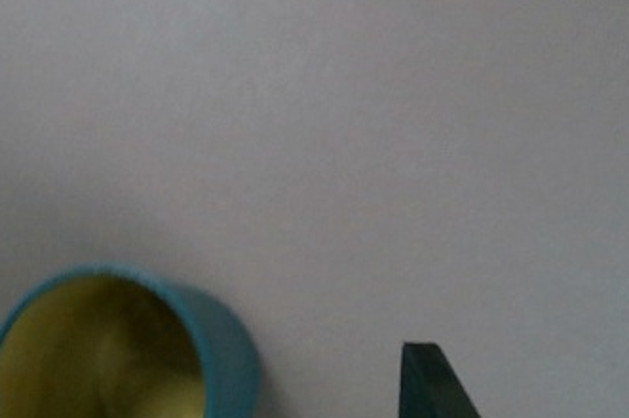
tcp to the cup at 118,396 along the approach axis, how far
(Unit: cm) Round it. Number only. 16
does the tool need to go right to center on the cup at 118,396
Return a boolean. False
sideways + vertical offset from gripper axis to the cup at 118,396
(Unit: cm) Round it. 4 to the left; 8 down
